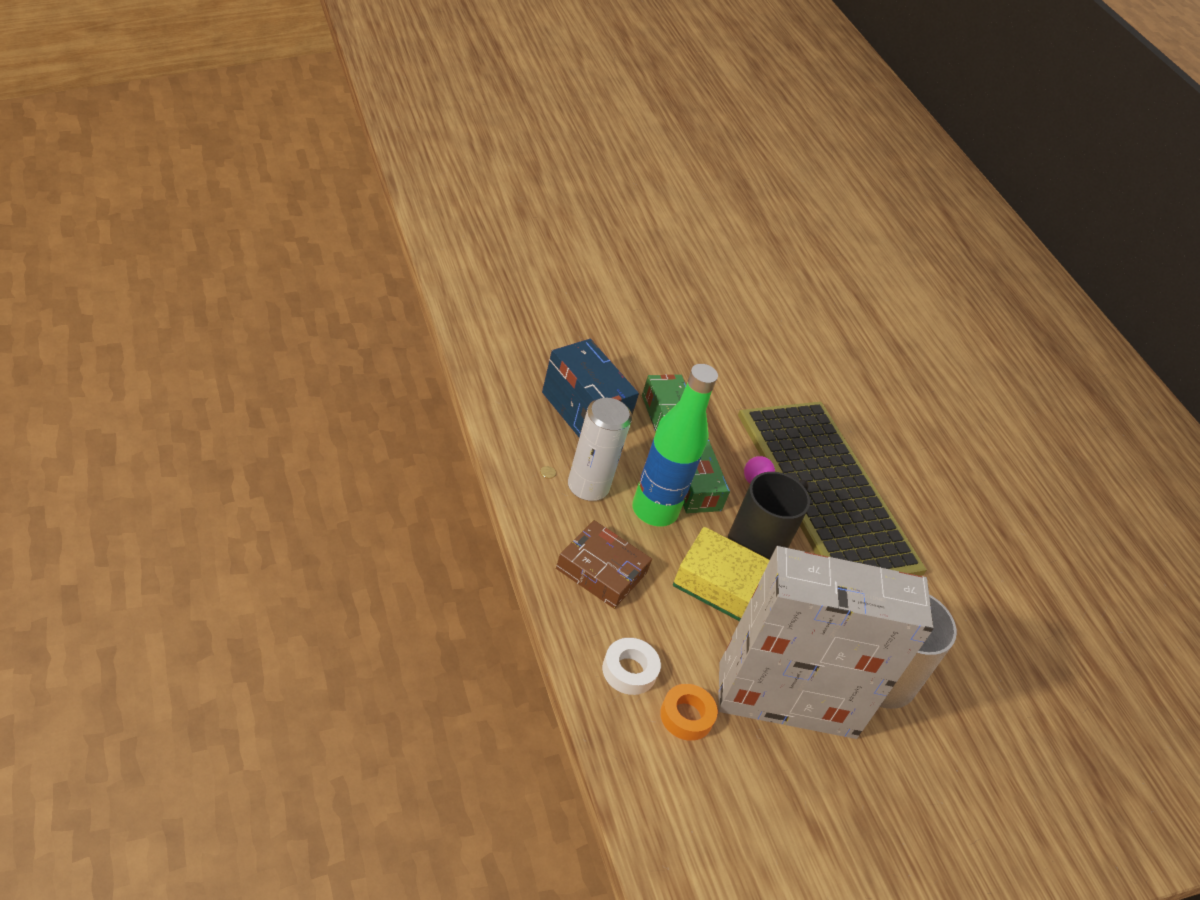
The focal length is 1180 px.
estimated depth of the sponge @ 720,573	137 cm
distance camera to the can @ 599,448	139 cm
the box @ 583,382 camera depth	149 cm
nearest to cam (the spot at 770,291|the spot at 35,61)	The spot at 770,291
depth at the spot at 178,634	219 cm
